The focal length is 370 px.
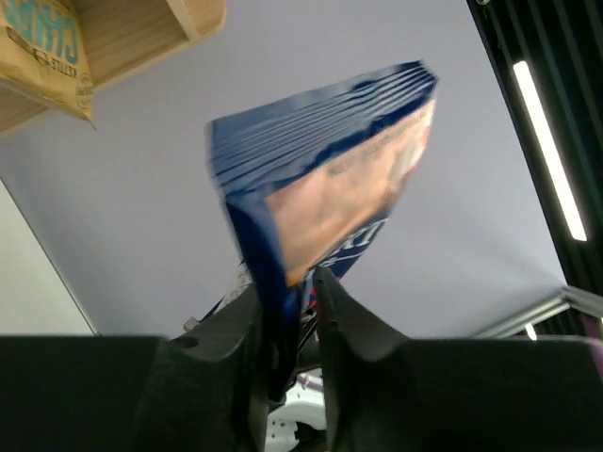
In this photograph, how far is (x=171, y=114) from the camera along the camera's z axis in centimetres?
72.1

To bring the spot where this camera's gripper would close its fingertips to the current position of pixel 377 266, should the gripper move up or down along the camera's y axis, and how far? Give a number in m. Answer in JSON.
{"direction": "down", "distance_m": 0.061}

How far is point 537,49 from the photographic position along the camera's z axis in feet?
7.363

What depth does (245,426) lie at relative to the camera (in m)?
0.067

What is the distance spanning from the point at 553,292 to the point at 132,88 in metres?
1.000

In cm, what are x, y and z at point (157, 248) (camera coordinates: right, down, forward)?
(-29.8, 3.8, 75.3)

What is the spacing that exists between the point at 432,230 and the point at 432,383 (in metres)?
0.797

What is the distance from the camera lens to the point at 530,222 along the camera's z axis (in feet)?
2.613

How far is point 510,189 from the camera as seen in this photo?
2.566 ft

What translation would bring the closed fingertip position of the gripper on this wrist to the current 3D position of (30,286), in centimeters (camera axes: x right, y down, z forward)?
(-44.1, 7.4, 44.2)

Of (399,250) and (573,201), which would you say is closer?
(399,250)

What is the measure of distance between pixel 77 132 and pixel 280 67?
1.368ft

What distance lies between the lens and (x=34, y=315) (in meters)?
0.571

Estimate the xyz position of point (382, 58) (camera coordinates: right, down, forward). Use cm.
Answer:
(15.8, -34.2, 73.1)

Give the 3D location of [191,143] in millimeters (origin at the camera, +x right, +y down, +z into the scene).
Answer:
(-222, -171, 731)

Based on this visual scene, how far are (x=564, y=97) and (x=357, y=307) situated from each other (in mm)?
2711

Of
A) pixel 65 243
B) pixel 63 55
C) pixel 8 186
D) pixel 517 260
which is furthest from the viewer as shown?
pixel 517 260

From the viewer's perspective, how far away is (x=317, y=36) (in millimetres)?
719

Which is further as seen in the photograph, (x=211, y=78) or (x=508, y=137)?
(x=508, y=137)

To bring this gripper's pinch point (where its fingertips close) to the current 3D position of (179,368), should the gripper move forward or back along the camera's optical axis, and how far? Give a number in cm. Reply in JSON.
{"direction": "back", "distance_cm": 11.4}

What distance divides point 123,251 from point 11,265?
19.7 cm

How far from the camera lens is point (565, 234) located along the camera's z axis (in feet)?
8.431

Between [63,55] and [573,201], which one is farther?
[573,201]

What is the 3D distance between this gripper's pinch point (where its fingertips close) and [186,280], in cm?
66.9

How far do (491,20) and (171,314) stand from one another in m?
2.776

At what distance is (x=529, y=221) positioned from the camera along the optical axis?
796 millimetres

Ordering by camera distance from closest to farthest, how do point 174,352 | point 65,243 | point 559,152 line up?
1. point 174,352
2. point 65,243
3. point 559,152
